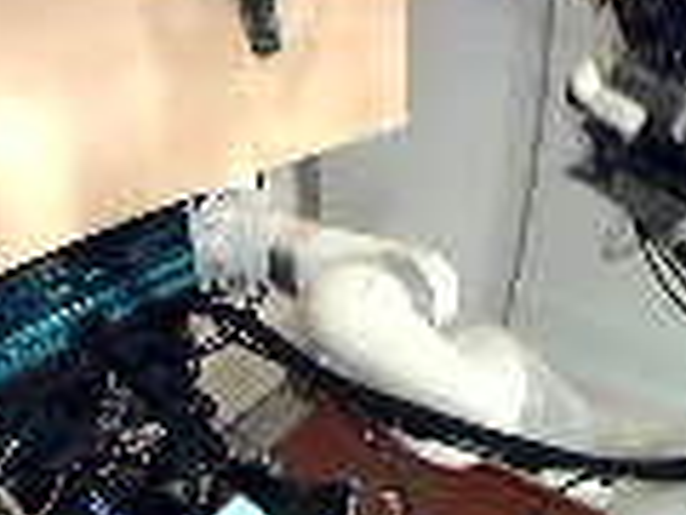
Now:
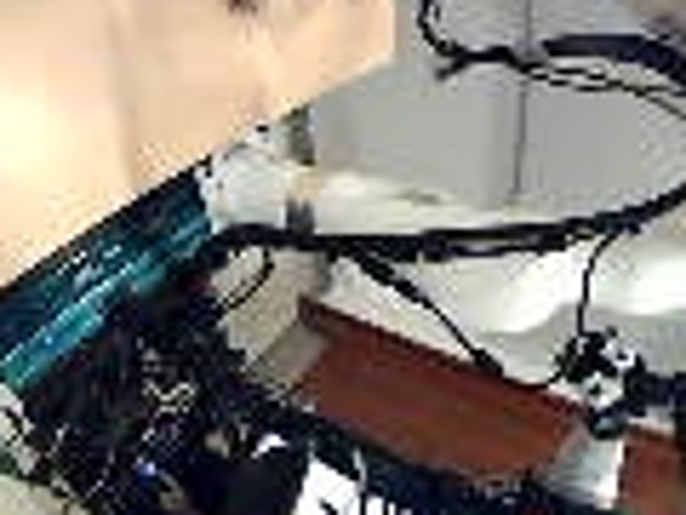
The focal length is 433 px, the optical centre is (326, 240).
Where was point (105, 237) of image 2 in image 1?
[86, 257]
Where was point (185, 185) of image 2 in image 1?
[176, 219]
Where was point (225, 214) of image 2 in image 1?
[211, 258]
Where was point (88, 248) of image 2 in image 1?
[67, 266]
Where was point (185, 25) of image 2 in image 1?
[190, 63]
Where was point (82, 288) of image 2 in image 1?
[55, 306]
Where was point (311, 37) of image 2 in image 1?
[321, 93]
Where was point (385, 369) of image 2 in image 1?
[368, 441]
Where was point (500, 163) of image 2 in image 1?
[503, 247]
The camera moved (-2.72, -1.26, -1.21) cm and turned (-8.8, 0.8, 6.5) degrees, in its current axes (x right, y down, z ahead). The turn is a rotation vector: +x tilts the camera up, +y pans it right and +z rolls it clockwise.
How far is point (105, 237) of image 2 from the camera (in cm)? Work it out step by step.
Match in image 1: (86, 257)
Lens distortion: too large to triangulate
Estimated depth ≈ 45.7 cm
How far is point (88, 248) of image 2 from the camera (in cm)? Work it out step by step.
Match in image 1: (67, 266)
Lens distortion: too large to triangulate
Estimated depth ≈ 44.4 cm
